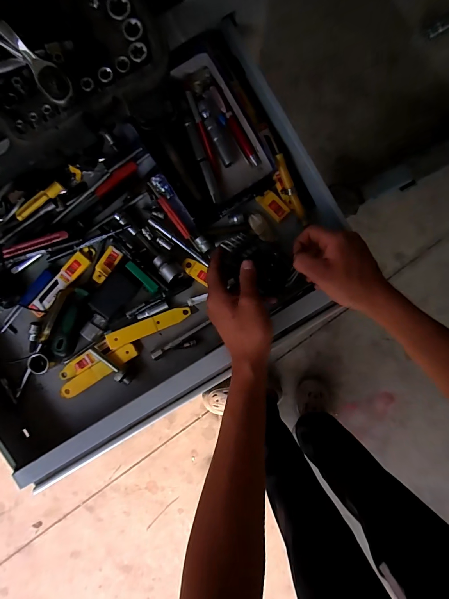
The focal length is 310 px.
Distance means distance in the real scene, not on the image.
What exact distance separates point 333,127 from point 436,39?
451 millimetres

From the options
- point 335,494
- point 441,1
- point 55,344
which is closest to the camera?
point 55,344

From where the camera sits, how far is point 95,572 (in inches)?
45.70

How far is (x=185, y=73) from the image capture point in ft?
1.436

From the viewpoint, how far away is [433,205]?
3.502 feet

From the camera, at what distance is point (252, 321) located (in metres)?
0.351

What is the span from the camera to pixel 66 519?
3.738ft

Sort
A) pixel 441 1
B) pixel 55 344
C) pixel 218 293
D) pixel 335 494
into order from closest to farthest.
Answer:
1. pixel 218 293
2. pixel 55 344
3. pixel 335 494
4. pixel 441 1

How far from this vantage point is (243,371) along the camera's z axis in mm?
348

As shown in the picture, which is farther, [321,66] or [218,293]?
[321,66]

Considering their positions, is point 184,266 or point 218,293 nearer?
point 218,293

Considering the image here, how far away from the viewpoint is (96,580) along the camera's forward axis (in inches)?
45.74

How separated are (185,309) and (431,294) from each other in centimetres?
104.4

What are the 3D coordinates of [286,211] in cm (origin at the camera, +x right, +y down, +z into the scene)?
(9.2, -13.0, 45.8)

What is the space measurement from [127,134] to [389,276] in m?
1.025

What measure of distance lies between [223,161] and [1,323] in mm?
412

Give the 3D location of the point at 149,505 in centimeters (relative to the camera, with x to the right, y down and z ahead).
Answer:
(-28.6, 78.1, 118.1)

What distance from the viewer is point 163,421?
1162 mm

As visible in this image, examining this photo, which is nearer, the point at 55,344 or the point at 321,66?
the point at 55,344

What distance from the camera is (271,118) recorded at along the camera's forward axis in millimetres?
428

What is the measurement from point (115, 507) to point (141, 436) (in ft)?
0.908

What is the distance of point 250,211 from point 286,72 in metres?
0.873

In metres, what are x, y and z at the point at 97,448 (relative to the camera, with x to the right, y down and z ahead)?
(-0.177, 0.208, 0.434)
